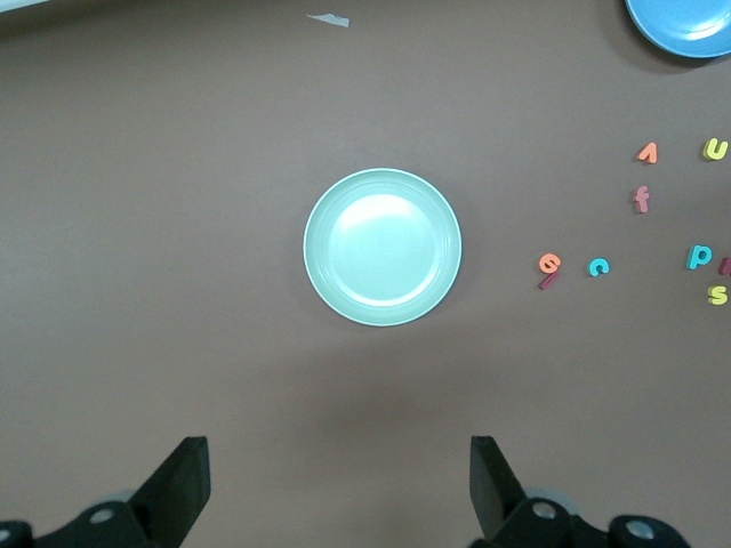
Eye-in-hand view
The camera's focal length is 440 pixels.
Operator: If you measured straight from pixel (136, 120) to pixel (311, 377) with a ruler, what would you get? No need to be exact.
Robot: 41 cm
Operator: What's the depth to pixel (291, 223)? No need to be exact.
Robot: 58 cm
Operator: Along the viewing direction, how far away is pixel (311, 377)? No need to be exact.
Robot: 60 cm
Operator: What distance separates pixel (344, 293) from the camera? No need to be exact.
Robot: 58 cm
